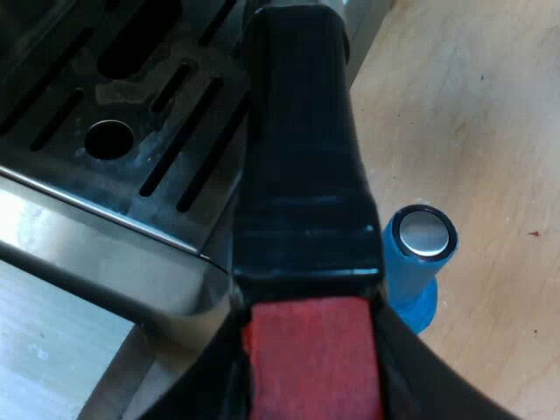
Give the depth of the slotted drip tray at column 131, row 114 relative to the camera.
~21.8 centimetres
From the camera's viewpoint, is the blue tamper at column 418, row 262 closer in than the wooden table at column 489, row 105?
Yes
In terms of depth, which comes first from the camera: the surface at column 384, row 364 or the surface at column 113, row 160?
The surface at column 384, row 364
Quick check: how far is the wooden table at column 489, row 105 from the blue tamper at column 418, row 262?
~16.6 centimetres
